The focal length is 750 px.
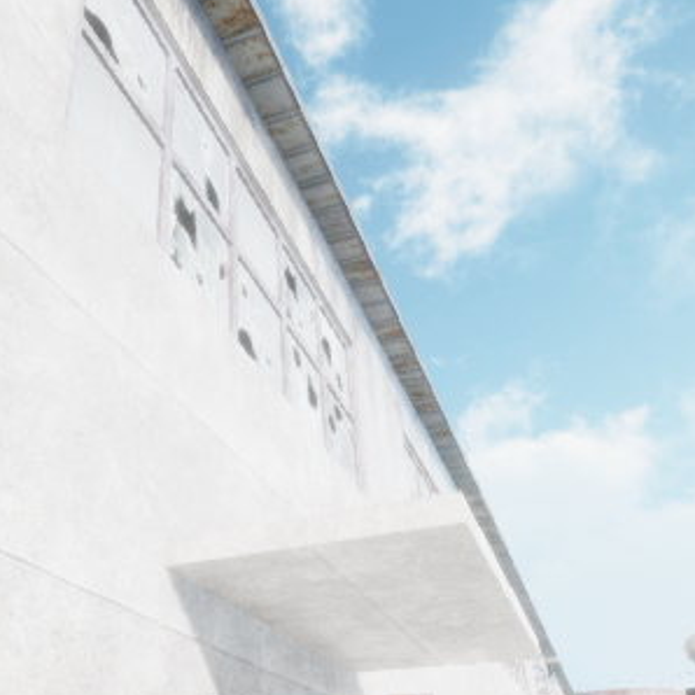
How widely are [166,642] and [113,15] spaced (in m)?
5.59

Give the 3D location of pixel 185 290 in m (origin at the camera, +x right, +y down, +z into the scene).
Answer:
(-1.07, -0.36, 4.80)

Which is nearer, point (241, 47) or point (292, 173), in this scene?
point (241, 47)

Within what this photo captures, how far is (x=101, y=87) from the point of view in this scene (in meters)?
7.32

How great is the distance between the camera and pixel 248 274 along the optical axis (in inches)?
254

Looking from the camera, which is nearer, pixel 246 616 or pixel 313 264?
pixel 246 616

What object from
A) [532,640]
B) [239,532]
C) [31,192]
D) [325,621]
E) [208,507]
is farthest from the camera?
[532,640]

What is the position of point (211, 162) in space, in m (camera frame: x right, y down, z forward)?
(-1.52, -1.98, 8.19)

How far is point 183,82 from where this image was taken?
6.01 meters

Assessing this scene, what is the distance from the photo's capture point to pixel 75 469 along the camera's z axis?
3.10 metres

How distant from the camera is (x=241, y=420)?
5186 mm

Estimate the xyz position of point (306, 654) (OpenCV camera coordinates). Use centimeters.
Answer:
(-30, 225, 530)

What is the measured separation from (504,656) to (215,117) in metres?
4.91

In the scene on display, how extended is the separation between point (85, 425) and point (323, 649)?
3.04 metres

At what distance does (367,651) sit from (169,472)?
98.9 inches

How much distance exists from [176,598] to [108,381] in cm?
118

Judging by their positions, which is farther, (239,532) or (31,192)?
(239,532)

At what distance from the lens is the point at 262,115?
25.3 feet

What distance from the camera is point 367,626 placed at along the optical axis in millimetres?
4852

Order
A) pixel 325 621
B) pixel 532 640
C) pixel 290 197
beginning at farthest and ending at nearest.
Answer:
pixel 290 197 → pixel 532 640 → pixel 325 621

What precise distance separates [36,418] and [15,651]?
95cm

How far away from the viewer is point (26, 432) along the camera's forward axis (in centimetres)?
284

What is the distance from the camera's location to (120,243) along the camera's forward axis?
4.07m
